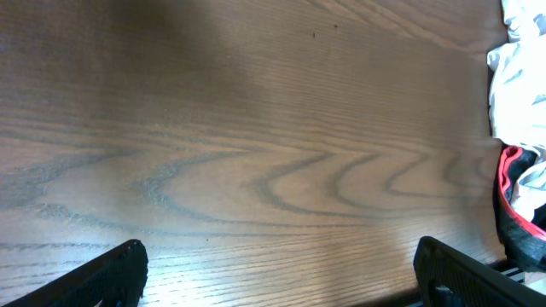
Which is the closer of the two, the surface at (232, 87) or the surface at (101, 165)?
The surface at (101, 165)
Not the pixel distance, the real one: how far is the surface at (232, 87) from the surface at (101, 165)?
Approx. 14.2 cm
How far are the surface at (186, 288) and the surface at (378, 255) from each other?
Approx. 25.7 cm
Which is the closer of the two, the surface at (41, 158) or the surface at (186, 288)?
The surface at (41, 158)
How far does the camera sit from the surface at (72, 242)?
Approx. 22.5 cm
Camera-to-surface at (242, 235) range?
Approx. 29.3 cm
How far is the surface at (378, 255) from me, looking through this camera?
Approx. 38.3 cm
